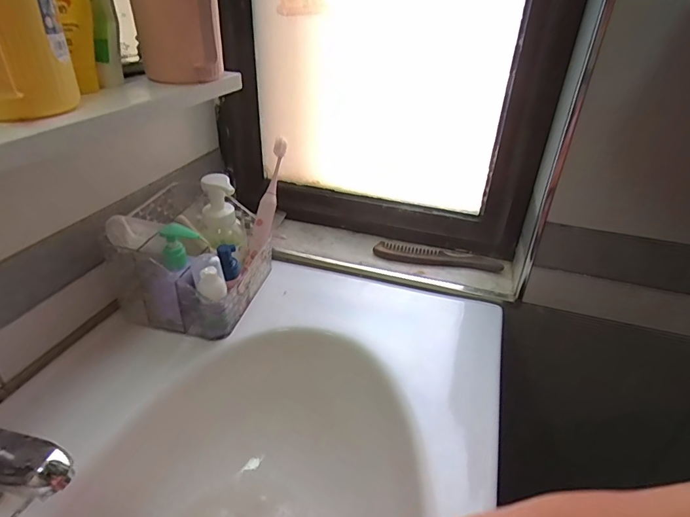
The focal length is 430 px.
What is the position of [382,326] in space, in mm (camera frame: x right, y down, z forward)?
(50, 91, 569)

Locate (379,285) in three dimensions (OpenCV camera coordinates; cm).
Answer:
(5.1, 4.1, 63.9)

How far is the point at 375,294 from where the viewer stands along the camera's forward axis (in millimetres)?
618

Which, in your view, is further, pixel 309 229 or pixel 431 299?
pixel 309 229

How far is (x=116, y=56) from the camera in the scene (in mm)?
404

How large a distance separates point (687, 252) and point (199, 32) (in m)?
0.576

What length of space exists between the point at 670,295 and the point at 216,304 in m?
0.550

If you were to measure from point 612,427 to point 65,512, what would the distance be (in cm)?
68.2

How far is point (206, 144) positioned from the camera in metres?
0.705

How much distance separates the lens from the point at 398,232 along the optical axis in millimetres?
724

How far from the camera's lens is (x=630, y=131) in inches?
17.25

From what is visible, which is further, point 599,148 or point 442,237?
point 442,237

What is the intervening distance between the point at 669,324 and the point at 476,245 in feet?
0.880

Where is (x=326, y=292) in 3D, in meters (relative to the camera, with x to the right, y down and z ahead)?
(-0.027, 0.050, 0.621)

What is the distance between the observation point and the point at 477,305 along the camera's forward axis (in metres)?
0.596

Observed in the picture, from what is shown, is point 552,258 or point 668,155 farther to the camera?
point 552,258

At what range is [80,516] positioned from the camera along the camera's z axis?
42.1 cm

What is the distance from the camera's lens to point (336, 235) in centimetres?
72.3

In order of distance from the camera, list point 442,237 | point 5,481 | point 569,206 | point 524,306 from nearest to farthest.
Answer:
1. point 5,481
2. point 569,206
3. point 524,306
4. point 442,237

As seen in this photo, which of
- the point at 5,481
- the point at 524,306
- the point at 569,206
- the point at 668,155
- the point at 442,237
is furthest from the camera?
the point at 442,237

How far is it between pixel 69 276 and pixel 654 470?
0.802 m

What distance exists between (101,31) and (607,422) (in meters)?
0.776

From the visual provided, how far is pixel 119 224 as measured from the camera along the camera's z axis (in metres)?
0.490
